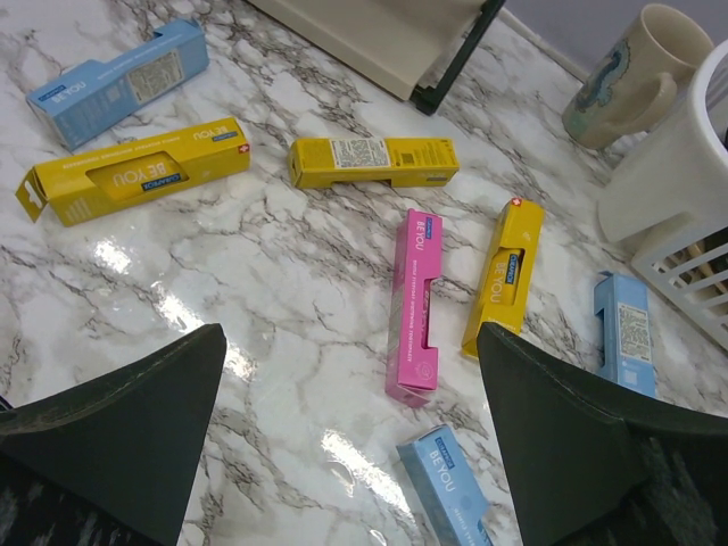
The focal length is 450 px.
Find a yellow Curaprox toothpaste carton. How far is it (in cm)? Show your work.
Location: (84, 187)
Edge pixels: (126, 143), (141, 203)
Span in the image = √((141 - 126)² + (203 - 143)²) = 62 px
Real span ≈ 4.8 cm
Depth = focal length · real span / span in the image = 450 · 4.8 / 62 = 34.8 cm
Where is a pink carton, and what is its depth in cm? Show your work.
Location: (418, 256)
Edge pixels: (410, 405), (421, 212)
Span in the image = √((421 - 410)² + (405 - 212)²) = 193 px
Real span ≈ 16.7 cm
Depth = focal length · real span / span in the image = 450 · 16.7 / 193 = 38.9 cm
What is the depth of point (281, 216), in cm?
40.9
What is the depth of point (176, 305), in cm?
35.2
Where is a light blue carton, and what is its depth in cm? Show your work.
Location: (97, 93)
Edge pixels: (46, 123), (203, 35)
Span in the image = √((203 - 46)² + (123 - 35)²) = 180 px
Real span ≈ 16.0 cm
Depth = focal length · real span / span in the image = 450 · 16.0 / 180 = 40.0 cm
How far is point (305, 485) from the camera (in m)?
0.32
